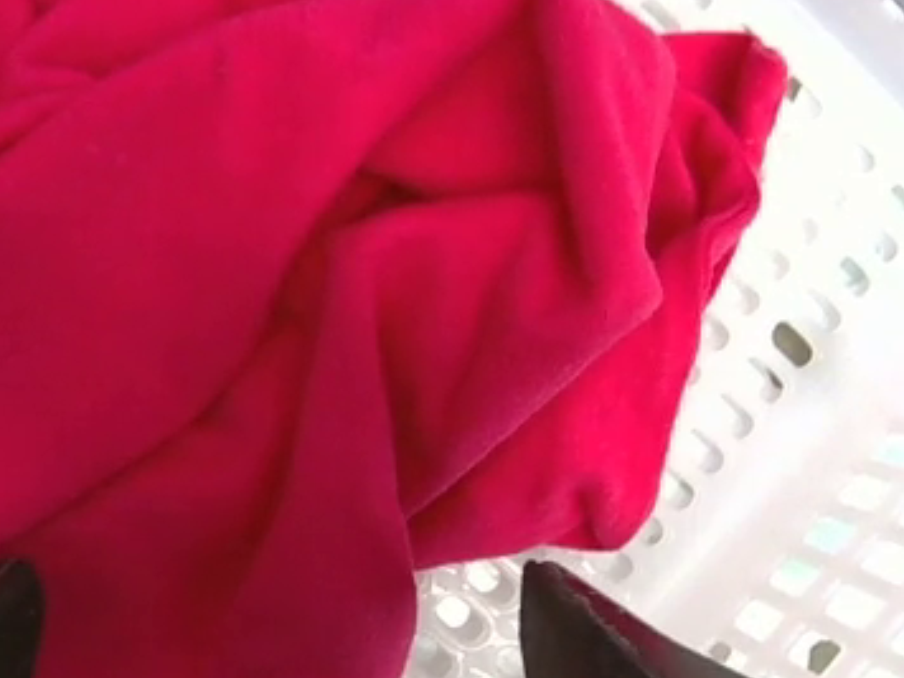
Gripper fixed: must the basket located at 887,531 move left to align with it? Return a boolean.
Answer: True
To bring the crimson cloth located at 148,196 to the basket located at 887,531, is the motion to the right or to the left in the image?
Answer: Right.
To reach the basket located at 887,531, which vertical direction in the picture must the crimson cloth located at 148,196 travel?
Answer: Down.
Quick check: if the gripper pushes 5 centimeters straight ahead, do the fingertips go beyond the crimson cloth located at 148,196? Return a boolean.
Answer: True
